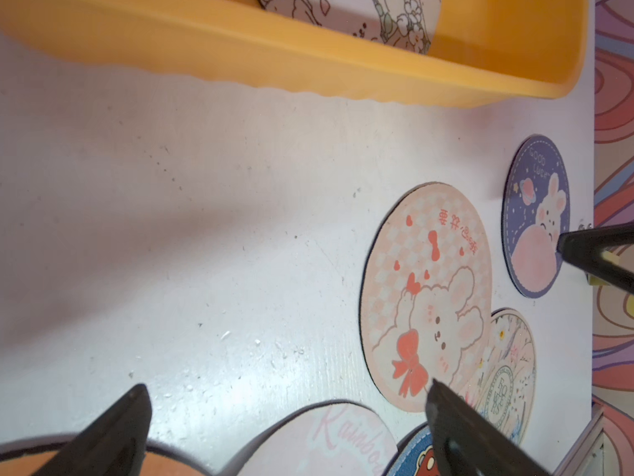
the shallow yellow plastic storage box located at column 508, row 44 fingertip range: 29 centimetres
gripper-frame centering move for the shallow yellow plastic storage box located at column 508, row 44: 18 centimetres right, 12 centimetres up
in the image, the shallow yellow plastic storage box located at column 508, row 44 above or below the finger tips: above
